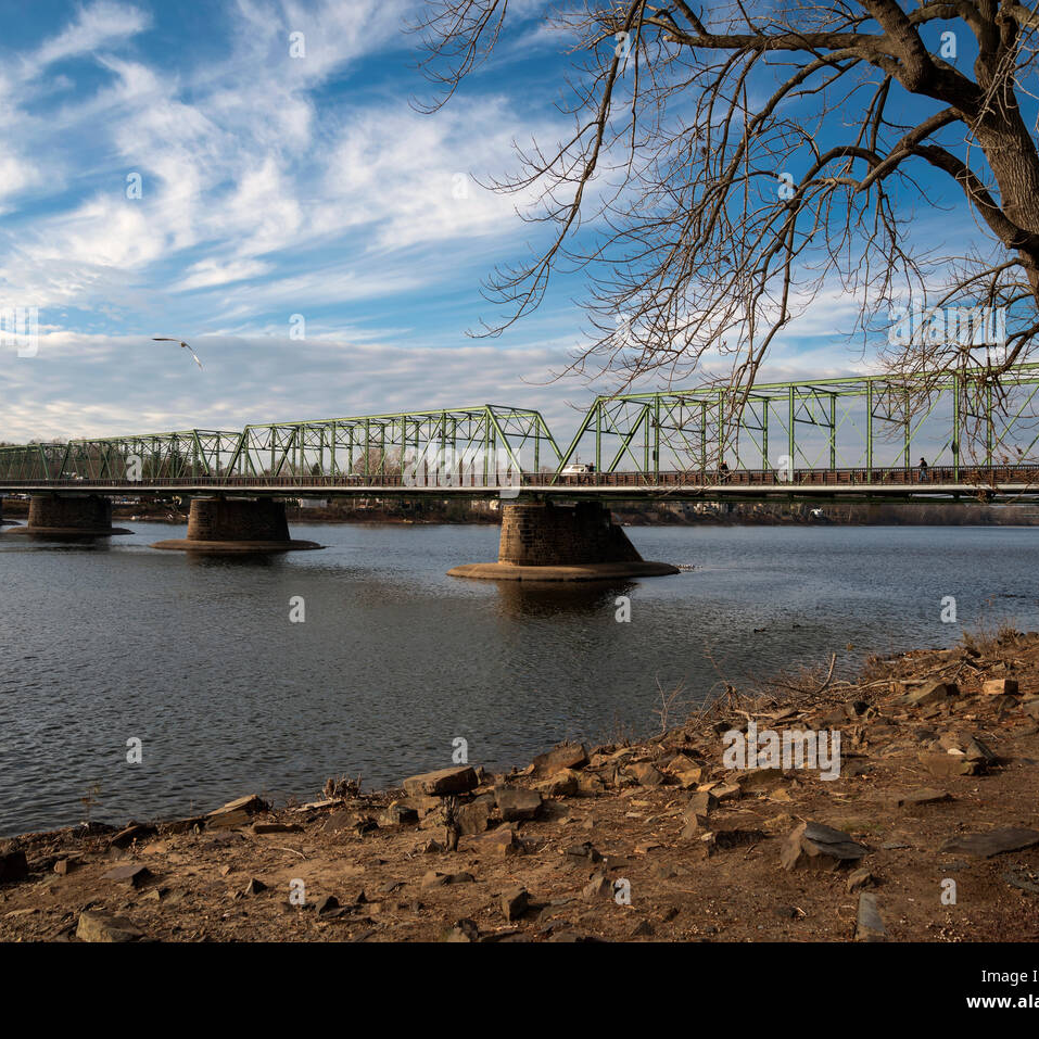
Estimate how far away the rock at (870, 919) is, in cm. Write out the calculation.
Edge pixels: (870, 892), (870, 941)
Actual size: about 28.9 cm
Apparent size = 941 - 892 = 49 px
Focal length: about 810 px
Depth = focal length * actual size / apparent size = 810 * 28.9 / 49 = 477.7 cm
